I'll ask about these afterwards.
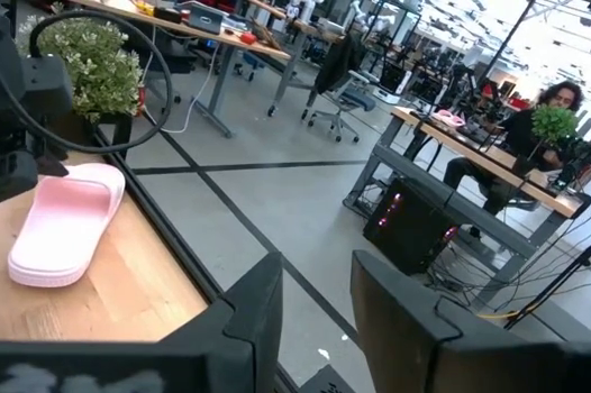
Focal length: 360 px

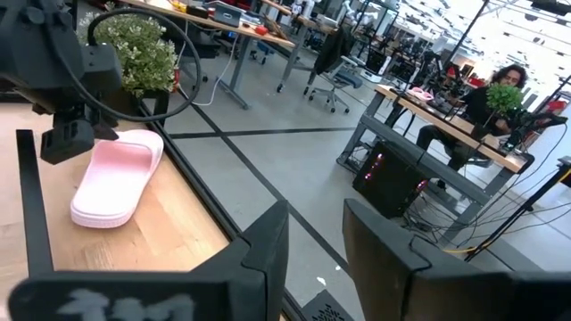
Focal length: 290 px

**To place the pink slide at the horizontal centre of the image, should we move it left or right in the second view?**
right

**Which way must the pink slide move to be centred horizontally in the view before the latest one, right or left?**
right

